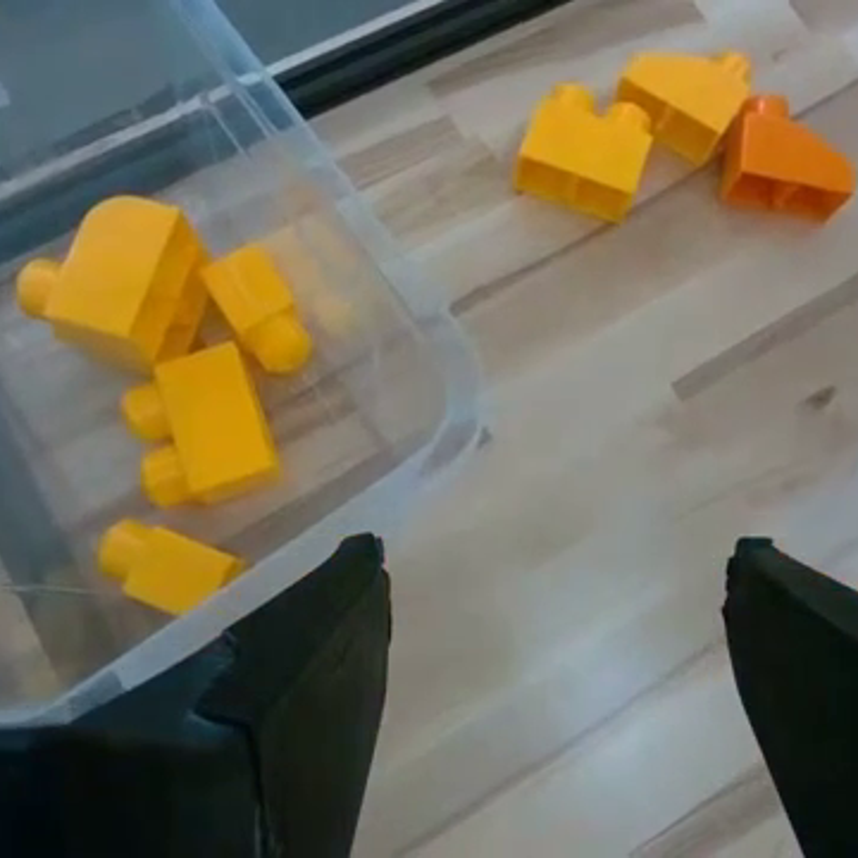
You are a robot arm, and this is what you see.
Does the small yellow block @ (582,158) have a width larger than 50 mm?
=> yes
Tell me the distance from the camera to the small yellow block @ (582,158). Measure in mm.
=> ~397 mm
